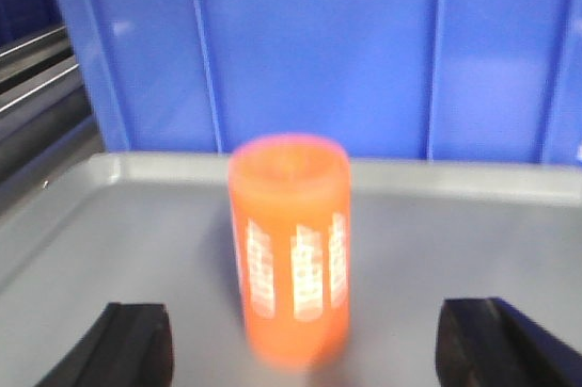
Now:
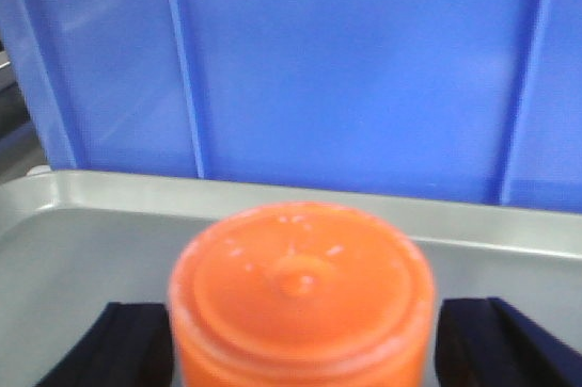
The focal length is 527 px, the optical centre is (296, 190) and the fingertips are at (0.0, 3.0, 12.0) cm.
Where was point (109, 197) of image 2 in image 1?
[156, 169]
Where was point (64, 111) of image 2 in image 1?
[121, 103]
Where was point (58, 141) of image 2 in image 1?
[117, 128]
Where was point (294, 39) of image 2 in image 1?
[282, 48]
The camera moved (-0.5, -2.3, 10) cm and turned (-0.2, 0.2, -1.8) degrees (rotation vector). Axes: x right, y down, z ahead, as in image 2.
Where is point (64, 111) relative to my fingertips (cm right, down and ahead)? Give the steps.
In image 1: (121, 103)
Lens distortion: small
Corrected for the turn = (121, 103) rotated by (0.2, -0.2, 1.8) degrees = (122, 96)
Parallax in x = 122 - 64 = 58 px
Pixels from centre = 122 - 296 = -174 px
Depth = (focal length × move right - pixels from centre × move ahead) / parallax = (527 × (-0.5) - (-174) × 10) / 58 = (-263.5 - (-1740)) / 58 = 1476.5 / 58 = 25.5 cm
Right of the camera = (x - centre x) × depth / focal length = (64 - 296) × 25.5 / 527 = -11.2 cm
Down from the camera = (y - centre y) × depth / focal length = (111 - 190) × 25.5 / 527 = -3.8 cm
Offset = (right, down, depth) - fingertips = (-11.2, -3.8, 25.5) - (0.0, 3.0, 12.0) = (-11.2, -6.8, 13.5) cm
If I closed now, would that point be between the fingertips? no
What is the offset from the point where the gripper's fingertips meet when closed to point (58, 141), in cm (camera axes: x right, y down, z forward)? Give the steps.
In image 1: (117, 128)
Lens distortion: small
Corrected for the turn = (117, 128) rotated by (0.2, -0.2, 1.8) degrees = (117, 120)
Parallax in x = 117 - 58 = 59 px
Pixels from centre = 117 - 296 = -179 px
Depth = (focal length × move right - pixels from centre × move ahead) / parallax = (527 × (-0.5) - (-179) × 10) / 59 = (-263.5 - (-1790)) / 59 = 1526.5 / 59 = 25.9 cm
Right of the camera = (x - centre x) × depth / focal length = (58 - 296) × 25.9 / 527 = -11.7 cm
Down from the camera = (y - centre y) × depth / focal length = (141 - 190) × 25.9 / 527 = -2.4 cm
Offset = (right, down, depth) - fingertips = (-11.7, -2.4, 25.9) - (0.0, 3.0, 12.0) = (-11.7, -5.4, 13.9) cm
If I closed now, would that point be between the fingertips? no
